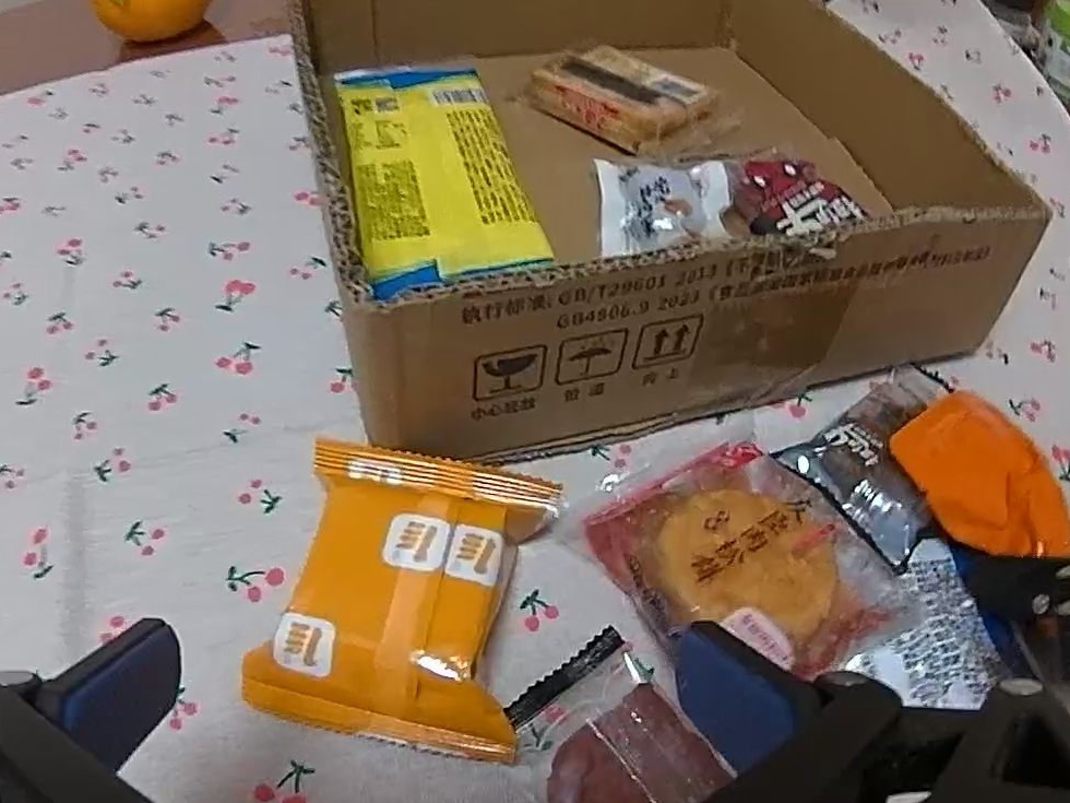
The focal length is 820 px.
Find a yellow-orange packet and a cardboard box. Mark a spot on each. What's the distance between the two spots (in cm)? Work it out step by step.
Yellow-orange packet: at (405, 598), depth ≈ 19.9 cm
Cardboard box: at (656, 357), depth ≈ 23.1 cm
Gap in the image plane ≈ 9.6 cm
Depth gap = 23.1 - 19.9 = 3.2 cm
Straight-line distance = sqrt(gap in the image plane^2 + depth gap^2) = sqrt(9.6^2 + 3.2^2) = 10.1 cm
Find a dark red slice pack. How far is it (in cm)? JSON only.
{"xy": [629, 752], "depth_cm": 20.0}
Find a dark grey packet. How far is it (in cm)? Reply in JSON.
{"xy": [863, 468], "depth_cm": 23.7}
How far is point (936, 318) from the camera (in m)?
0.252
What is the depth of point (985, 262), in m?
0.233
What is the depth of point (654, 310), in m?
0.214
